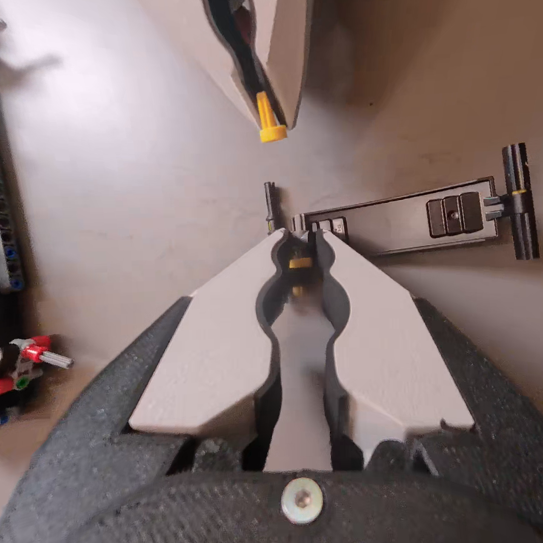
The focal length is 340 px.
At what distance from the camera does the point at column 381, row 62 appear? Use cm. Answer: About 14.6 cm
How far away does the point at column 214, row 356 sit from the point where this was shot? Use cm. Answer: About 8.0 cm
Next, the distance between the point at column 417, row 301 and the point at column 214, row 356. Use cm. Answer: About 5.5 cm
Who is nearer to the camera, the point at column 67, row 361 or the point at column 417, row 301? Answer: The point at column 417, row 301
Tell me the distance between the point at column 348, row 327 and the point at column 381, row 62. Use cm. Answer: About 12.7 cm
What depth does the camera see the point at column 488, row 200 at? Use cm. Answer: About 12.1 cm
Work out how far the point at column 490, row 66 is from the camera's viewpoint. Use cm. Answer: About 13.4 cm
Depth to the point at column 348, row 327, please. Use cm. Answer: About 8.4 cm
